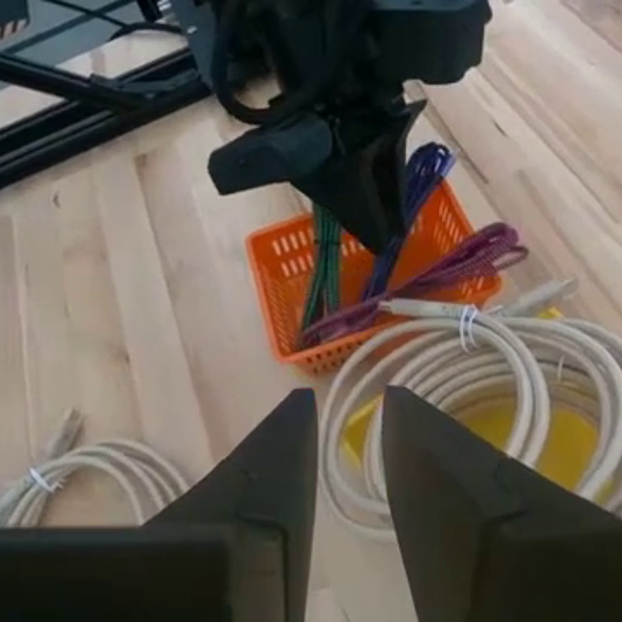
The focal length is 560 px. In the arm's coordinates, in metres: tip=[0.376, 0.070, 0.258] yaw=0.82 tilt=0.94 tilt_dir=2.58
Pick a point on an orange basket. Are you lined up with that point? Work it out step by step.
Orange basket: pixel (279, 244)
Going straight down, the gripper lands at: (429, 578)
Error right in the picture ≈ -0.084 m
Error up in the picture ≈ 0.228 m
Picture right, in the arm's axes = (cos(yaw), sin(yaw)) = (cos(0.82), sin(0.82)) = (0.682, 0.731)
Picture up, in the arm's axes = (-sin(yaw), cos(yaw)) = (-0.731, 0.682)
Move = error right × picture right + error up × picture up = -0.084 × (0.682, 0.731) + 0.228 × (-0.731, 0.682) = (-0.224, 0.094) m
New position = tip + move = (0.376, 0.070) + (-0.224, 0.094) = (0.152, 0.164) m
Distance to move = √((-0.224)² + 0.094²) = 0.243 m
Lined up (within 0.02 m)? 0.243 ≥ 0.02, so no
